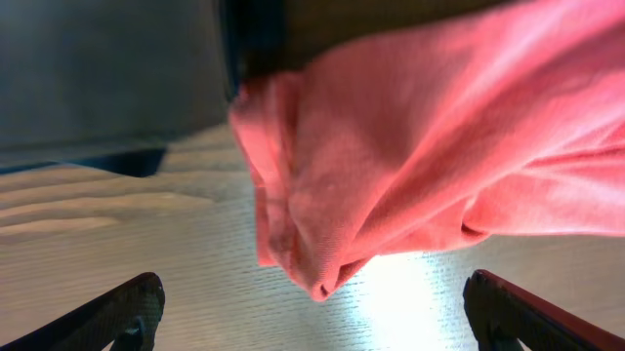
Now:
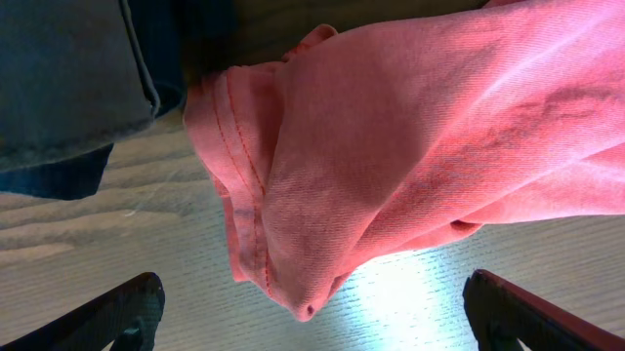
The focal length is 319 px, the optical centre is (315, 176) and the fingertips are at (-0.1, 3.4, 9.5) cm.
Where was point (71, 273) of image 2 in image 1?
[111, 246]
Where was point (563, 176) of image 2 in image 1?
[569, 196]
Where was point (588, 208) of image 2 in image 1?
[591, 226]
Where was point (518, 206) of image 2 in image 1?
[525, 219]
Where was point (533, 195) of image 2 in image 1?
[540, 210]
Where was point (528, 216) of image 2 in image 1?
[535, 229]
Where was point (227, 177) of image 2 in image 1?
[265, 170]
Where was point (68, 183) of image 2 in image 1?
[138, 163]
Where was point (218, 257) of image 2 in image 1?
[244, 243]
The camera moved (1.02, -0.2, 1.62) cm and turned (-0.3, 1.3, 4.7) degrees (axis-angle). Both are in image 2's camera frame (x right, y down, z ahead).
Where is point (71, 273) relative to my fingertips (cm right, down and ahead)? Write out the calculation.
Same point in image 1: (111, 246)
Lens distortion: small
Corrected for the turn = (111, 246) rotated by (0.3, -1.3, -4.7) degrees = (107, 262)
Parallax in x = 107 − 71 = 36 px
Pixels from centre = 107 − 315 = -208 px
Depth = (focal length × move right − pixels from centre × move ahead) ÷ parallax = (319 × 1.02 − (-208) × 1.62) ÷ 36 = (325.38 − (-336.96)) ÷ 36 = 662.34 ÷ 36 = 18.4 cm
Right of the camera ≈ -14.3 cm
Down from the camera ≈ 5.7 cm
Offset = (right, down, depth) − fingertips = (-14.3, 5.7, 18.4) − (-0.1, 3.4, 9.5) = (-14.2, 2.3, 8.9) cm
Between the fingers? no
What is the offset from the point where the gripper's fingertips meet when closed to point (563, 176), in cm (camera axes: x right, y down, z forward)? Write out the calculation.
Same point in image 1: (569, 196)
Lens distortion: small
Corrected for the turn = (569, 196) rotated by (0.3, -1.3, -4.7) degrees = (558, 174)
Parallax in x = 558 − 563 = -5 px, too small to triangulate
Depth ≈ 16.3 cm
Right of the camera ≈ 12.9 cm
Down from the camera ≈ 0.0 cm
Offset = (right, down, depth) − fingertips = (12.9, 0.0, 16.3) − (-0.1, 3.4, 9.5) = (13.0, -3.4, 6.8) cm
Between the fingers? no
